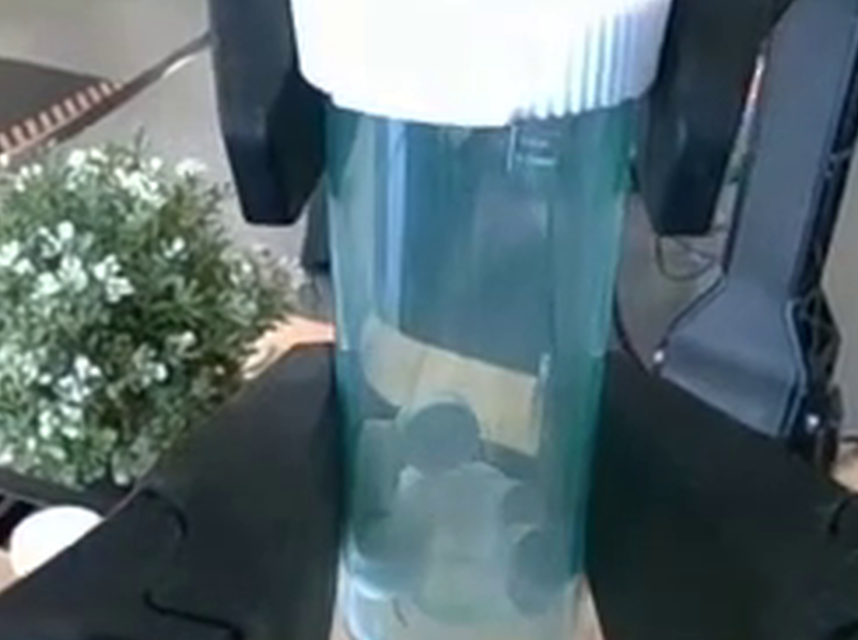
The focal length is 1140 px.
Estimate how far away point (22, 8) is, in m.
4.157
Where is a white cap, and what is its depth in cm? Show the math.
Pixel: (478, 19)
Edges: (295, 22), (667, 22)
Size in the image = 667 - 295 = 372 px
Physical size: about 2.7 cm
Depth = focal length * physical size / size in the image = 1140 * 2.7 / 372 = 8.3 cm
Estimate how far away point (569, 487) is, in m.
0.096
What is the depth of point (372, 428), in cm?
9.4
